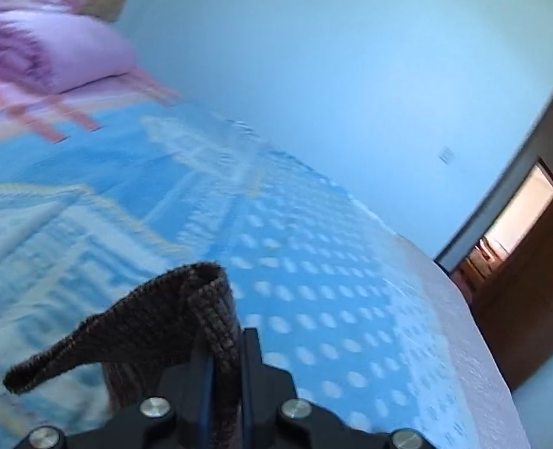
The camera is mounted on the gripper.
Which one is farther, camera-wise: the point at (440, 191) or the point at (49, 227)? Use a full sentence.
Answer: Between the point at (440, 191) and the point at (49, 227), the more distant from the lens is the point at (440, 191).
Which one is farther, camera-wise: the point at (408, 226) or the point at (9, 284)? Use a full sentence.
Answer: Between the point at (408, 226) and the point at (9, 284), the more distant from the lens is the point at (408, 226).
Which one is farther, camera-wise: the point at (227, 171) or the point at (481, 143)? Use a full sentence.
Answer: Between the point at (227, 171) and the point at (481, 143), the more distant from the lens is the point at (481, 143).
